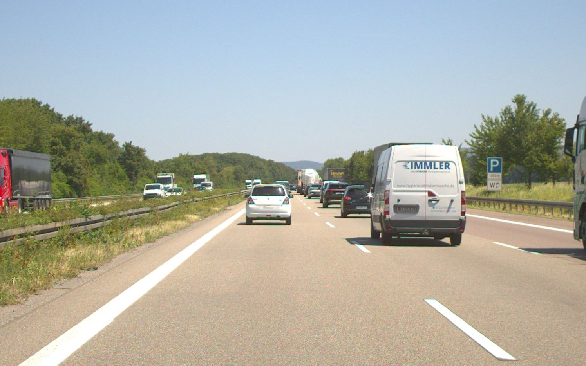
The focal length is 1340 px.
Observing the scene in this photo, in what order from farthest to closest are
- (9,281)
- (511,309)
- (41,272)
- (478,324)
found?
(41,272) > (9,281) > (511,309) > (478,324)

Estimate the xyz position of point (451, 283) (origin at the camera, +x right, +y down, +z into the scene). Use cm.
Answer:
(245, 155, 2073)

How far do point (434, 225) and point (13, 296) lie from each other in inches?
631

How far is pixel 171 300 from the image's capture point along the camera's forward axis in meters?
17.4

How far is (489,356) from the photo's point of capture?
39.2 feet

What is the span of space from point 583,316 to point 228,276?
23.8ft

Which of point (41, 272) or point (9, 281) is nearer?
point (9, 281)

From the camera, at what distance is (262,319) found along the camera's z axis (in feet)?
49.7

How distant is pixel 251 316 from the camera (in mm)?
15387

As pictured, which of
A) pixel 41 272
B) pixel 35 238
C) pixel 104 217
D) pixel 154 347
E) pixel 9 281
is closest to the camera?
pixel 154 347

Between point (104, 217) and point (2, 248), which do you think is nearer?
point (2, 248)

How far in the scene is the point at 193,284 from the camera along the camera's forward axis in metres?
20.0

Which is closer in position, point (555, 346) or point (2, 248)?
point (555, 346)

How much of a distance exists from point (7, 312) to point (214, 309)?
2.48 metres

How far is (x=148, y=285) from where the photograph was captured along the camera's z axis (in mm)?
19838

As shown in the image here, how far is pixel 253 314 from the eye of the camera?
51.3ft

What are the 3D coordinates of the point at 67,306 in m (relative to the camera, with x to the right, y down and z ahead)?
(-2.76, 1.51, 16.41)

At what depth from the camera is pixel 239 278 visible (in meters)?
21.1

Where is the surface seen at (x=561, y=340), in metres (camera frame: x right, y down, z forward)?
(2.67, 1.56, 13.31)

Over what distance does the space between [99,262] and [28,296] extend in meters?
6.45

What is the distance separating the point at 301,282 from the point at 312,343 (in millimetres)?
7814

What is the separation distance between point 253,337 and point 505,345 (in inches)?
97.6

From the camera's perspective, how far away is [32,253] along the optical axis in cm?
2149
